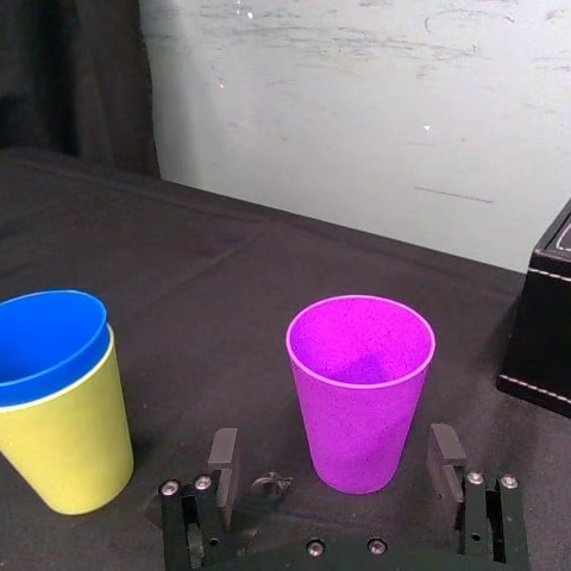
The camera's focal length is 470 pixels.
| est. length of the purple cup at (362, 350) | 9.1 centimeters |
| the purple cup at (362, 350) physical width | 5.4 centimeters |
